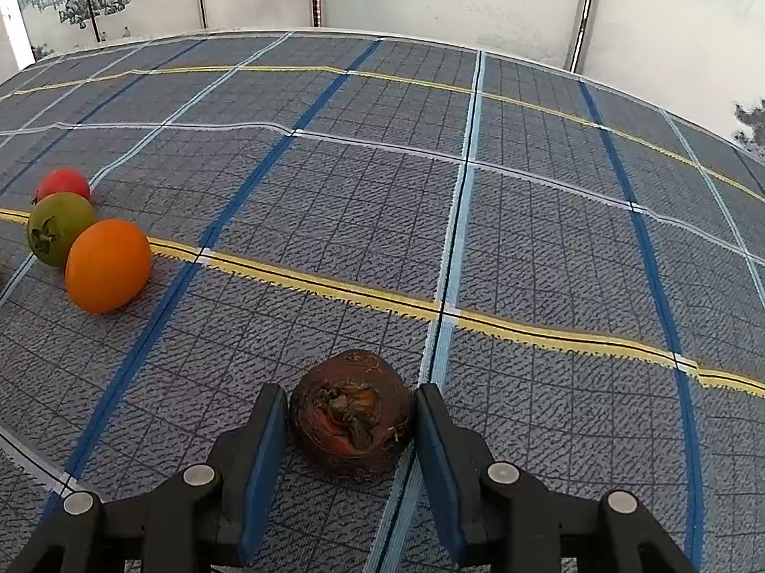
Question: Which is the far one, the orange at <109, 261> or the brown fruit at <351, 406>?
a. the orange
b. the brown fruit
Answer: a

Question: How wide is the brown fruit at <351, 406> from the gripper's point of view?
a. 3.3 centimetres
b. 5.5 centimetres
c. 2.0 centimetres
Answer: a

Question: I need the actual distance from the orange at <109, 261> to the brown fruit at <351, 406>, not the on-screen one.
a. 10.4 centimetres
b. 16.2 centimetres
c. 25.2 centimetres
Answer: a

